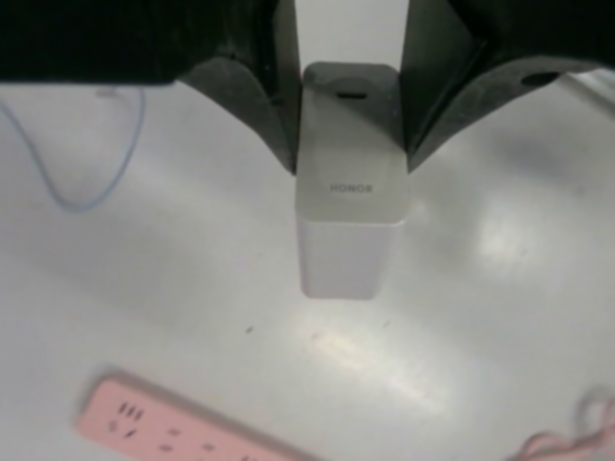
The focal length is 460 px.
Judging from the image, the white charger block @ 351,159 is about eighty-one millimetres long.
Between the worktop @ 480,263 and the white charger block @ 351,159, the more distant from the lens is the worktop.
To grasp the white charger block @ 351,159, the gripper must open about thirty millimetres.
